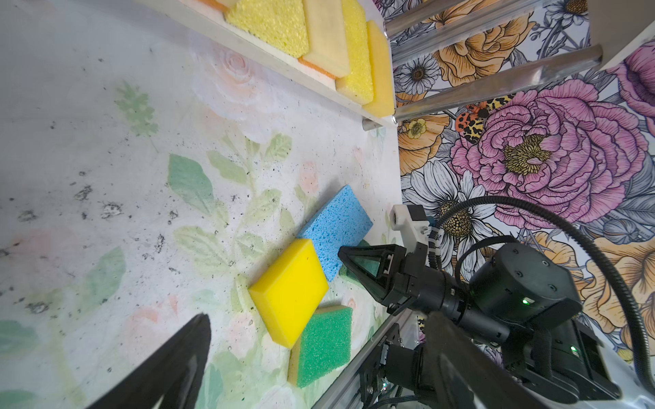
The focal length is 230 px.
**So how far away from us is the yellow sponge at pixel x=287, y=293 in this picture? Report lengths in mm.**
approximately 236mm

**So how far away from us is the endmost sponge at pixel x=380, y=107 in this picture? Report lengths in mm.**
approximately 341mm

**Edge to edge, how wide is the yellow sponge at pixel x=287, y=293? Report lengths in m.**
approximately 0.08m

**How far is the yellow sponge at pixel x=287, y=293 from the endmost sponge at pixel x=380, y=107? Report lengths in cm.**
approximately 27cm

